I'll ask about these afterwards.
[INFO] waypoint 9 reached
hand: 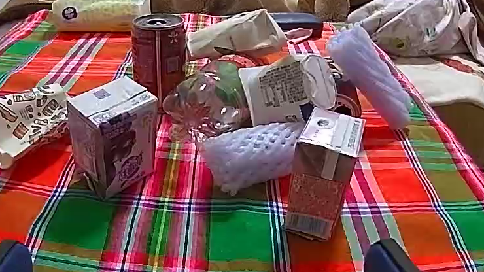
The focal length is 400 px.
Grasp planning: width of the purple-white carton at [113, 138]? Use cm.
~6.4 centimeters
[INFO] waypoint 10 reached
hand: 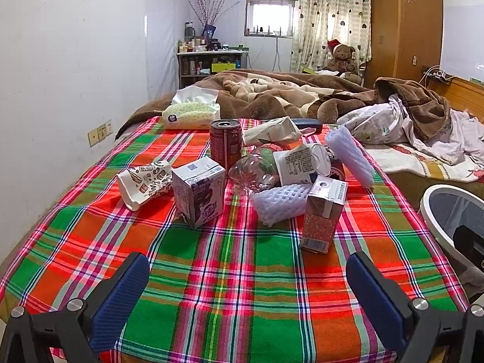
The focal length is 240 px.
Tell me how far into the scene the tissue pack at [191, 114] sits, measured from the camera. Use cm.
~55.0 centimeters
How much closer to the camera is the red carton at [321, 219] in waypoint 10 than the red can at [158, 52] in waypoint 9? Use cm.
12.0 centimeters
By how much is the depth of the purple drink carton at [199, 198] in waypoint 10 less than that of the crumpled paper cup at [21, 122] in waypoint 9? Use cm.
6.2 centimeters
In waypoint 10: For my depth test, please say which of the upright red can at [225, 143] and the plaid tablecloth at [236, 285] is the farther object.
the upright red can
